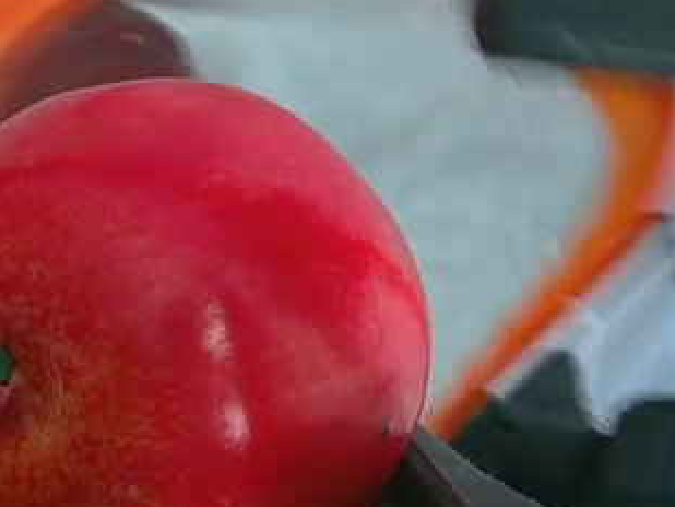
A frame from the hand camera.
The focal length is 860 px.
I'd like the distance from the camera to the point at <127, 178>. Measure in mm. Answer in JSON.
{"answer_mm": 95}
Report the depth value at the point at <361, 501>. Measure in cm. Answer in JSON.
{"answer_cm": 9.6}
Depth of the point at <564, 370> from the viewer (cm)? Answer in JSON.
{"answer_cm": 58.9}
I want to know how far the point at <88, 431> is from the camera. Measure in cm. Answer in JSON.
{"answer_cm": 8.9}
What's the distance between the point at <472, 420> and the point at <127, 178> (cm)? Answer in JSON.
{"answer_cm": 45.9}
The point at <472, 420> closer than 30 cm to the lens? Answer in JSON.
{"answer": false}
